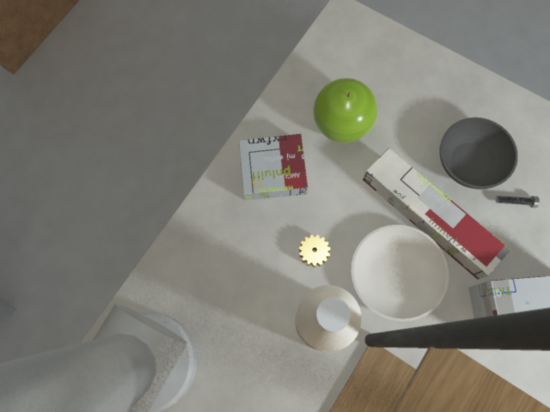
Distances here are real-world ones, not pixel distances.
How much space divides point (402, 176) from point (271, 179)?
6.45 inches

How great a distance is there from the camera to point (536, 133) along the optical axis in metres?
0.666

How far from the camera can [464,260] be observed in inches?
23.59

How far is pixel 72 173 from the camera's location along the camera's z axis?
5.367 feet

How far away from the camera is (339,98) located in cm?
60.5

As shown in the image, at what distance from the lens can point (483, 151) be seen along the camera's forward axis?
0.656 m

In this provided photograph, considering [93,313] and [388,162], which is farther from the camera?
[93,313]

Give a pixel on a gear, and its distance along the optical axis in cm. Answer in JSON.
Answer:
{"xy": [314, 256], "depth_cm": 61.0}

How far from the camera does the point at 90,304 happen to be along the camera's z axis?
1.516 meters

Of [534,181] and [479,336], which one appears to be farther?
[534,181]

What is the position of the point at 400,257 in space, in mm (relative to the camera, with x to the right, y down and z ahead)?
(159, 66, 621)

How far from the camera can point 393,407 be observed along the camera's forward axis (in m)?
0.571

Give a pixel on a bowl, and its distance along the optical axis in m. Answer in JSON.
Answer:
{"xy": [400, 273], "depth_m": 0.615}

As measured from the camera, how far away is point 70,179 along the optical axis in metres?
1.630

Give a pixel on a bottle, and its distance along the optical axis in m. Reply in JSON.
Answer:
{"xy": [327, 318], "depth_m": 0.436}

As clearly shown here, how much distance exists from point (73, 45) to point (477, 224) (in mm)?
1639

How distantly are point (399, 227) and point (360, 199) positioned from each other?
0.212ft

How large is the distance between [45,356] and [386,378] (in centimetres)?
42.5

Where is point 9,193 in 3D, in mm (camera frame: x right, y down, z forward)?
(-874, -41, 1623)
